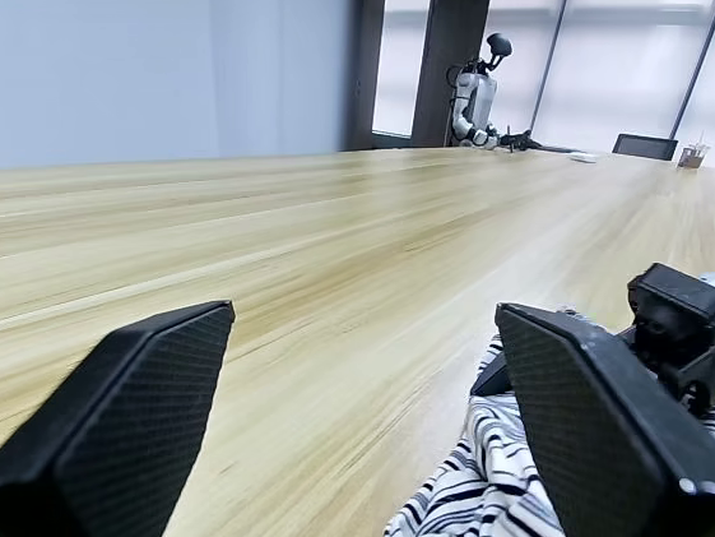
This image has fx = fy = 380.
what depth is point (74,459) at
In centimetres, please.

Maybe 4.9 cm.

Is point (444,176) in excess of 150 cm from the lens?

nope

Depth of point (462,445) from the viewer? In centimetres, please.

20.9 cm.

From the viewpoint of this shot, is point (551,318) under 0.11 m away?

yep

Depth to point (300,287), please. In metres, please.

It's about 0.374 m away.

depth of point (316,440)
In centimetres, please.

Roughly 20.7 cm from the viewpoint.

